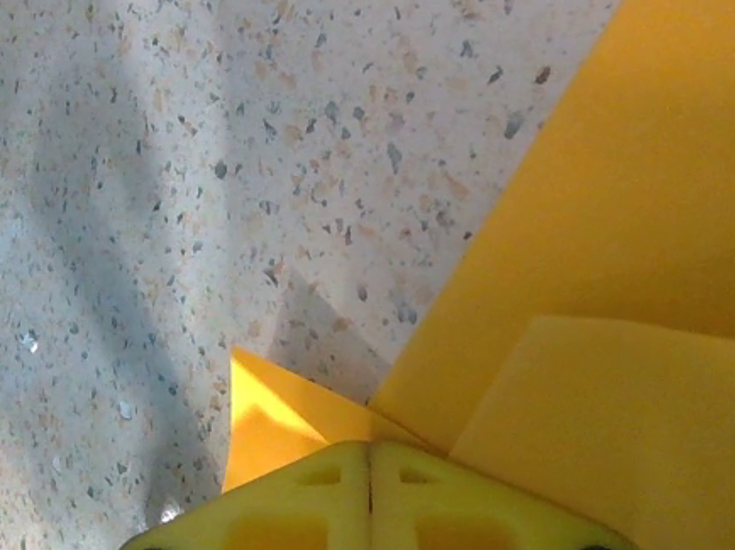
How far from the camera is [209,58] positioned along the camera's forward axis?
12.5 centimetres

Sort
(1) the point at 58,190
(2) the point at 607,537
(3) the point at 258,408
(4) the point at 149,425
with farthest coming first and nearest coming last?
(1) the point at 58,190 → (4) the point at 149,425 → (3) the point at 258,408 → (2) the point at 607,537

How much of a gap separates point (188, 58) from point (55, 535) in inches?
5.14

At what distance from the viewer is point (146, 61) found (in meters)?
0.14

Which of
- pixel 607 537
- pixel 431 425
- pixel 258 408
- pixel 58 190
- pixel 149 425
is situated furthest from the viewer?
pixel 58 190

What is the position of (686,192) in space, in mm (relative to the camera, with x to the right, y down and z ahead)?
(32, -8, 67)

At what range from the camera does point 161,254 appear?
138 millimetres

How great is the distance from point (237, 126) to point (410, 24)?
0.04m

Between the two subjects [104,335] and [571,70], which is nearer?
[571,70]

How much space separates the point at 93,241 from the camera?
0.16 metres

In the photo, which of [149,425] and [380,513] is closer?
[380,513]

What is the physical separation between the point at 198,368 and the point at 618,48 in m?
0.10

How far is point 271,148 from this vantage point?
0.11 m

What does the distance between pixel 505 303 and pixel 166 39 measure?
95mm

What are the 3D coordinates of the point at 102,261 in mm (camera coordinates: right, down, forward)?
(-63, -3, 156)

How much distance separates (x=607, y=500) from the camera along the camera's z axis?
0.07m

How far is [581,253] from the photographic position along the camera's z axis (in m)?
0.07

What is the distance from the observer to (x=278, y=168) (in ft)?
0.37

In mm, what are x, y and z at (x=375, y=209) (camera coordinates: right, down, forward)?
(1, -10, 99)

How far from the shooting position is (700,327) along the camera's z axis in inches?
2.60

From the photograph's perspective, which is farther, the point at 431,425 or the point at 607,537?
the point at 431,425

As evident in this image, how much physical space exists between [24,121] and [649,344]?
0.591 feet

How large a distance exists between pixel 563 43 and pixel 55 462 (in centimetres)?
16.4
